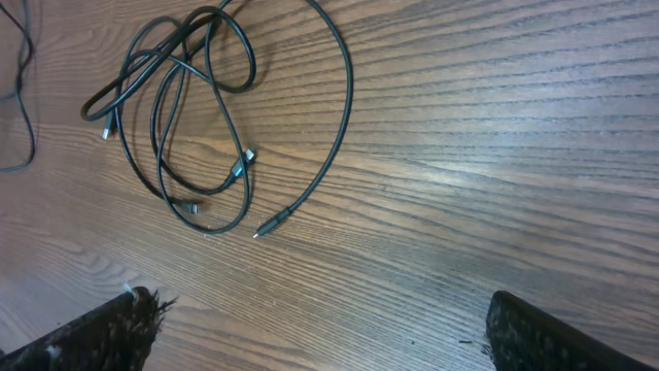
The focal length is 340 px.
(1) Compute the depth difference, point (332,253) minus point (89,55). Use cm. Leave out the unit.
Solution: -17.1
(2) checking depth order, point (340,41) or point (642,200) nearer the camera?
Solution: point (642,200)
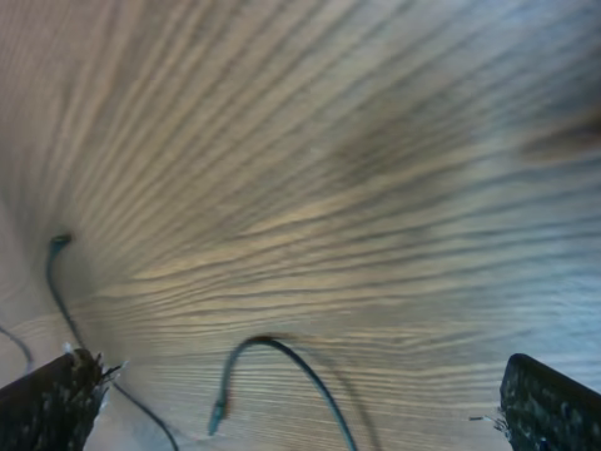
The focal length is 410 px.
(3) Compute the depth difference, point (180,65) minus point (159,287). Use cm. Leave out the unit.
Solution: -10.9
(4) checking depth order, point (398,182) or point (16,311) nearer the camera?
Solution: point (398,182)
